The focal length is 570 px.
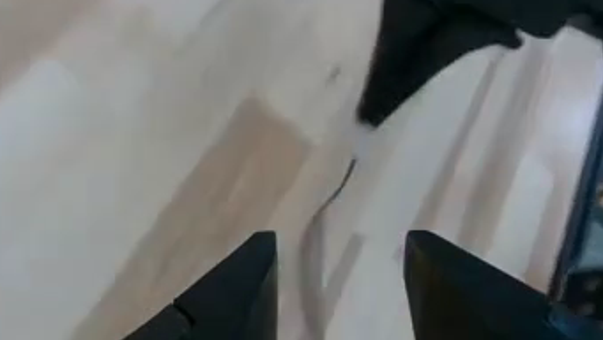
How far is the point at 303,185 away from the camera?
31.0 centimetres

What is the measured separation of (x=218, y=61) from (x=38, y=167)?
10.8cm

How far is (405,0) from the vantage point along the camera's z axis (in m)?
0.228

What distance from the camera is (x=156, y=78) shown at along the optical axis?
0.285 meters

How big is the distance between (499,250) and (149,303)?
0.731ft

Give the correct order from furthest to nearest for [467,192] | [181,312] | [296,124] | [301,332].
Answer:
[467,192] > [296,124] > [301,332] > [181,312]

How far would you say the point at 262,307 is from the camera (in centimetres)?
8.0

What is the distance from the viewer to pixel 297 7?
341 millimetres

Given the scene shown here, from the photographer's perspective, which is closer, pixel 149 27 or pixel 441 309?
pixel 441 309

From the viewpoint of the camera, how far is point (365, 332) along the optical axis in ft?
0.996

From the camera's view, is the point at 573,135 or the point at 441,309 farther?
the point at 573,135

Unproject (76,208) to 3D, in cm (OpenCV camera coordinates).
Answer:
(-9.9, 1.7, 25.0)

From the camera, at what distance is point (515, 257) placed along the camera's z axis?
0.371m

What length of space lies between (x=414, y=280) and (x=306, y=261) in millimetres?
201

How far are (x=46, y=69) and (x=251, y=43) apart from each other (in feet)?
0.360

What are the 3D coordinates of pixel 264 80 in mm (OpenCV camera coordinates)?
(-21, -49, 316)

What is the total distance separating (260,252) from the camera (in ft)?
0.311

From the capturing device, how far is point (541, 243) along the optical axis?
38.7cm

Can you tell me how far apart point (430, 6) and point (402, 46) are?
0.071 ft

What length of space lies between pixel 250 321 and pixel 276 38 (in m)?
0.274

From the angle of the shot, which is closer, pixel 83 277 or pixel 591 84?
pixel 83 277

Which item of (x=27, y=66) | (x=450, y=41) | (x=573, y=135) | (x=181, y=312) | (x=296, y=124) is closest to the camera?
(x=181, y=312)

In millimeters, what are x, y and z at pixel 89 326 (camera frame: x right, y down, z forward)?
(-90, 66, 240)
